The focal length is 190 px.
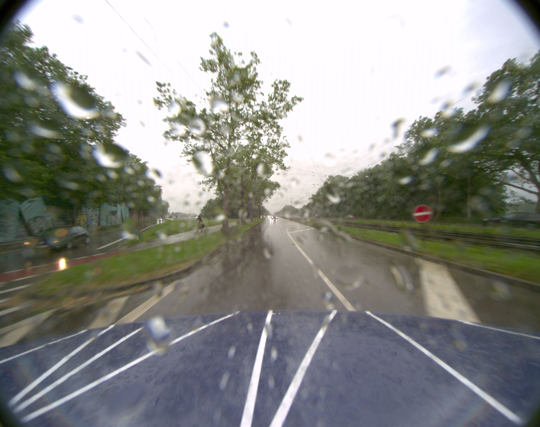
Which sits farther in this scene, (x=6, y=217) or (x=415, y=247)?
(x=6, y=217)

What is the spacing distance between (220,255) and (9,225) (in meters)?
17.6

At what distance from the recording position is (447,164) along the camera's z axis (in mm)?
23123

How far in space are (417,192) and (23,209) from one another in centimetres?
5180

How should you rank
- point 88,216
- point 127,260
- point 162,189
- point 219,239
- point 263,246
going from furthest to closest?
1. point 162,189
2. point 88,216
3. point 219,239
4. point 263,246
5. point 127,260

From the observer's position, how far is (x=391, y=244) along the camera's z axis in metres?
8.06

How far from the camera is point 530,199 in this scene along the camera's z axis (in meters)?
25.5

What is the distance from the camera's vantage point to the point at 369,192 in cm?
4961

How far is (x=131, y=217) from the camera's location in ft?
166

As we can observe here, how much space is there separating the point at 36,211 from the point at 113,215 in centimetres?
1888

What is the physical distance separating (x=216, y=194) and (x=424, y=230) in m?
29.7

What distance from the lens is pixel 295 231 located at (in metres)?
17.0

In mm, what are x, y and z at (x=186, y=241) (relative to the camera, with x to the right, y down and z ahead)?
(-5997, 1829, 13449)

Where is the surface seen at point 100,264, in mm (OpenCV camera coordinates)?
(-6735, 1917, 7489)

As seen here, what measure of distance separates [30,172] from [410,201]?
51.3 m

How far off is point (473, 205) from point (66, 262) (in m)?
45.1

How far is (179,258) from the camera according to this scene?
6.86 m

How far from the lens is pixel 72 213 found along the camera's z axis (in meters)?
20.4

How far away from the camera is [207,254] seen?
7.51 metres

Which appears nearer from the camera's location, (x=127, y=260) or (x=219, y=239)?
(x=127, y=260)

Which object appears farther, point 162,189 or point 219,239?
point 162,189

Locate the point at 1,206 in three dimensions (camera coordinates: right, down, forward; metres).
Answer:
(-18.75, -0.66, 13.20)

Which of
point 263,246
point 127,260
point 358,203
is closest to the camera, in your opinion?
point 127,260
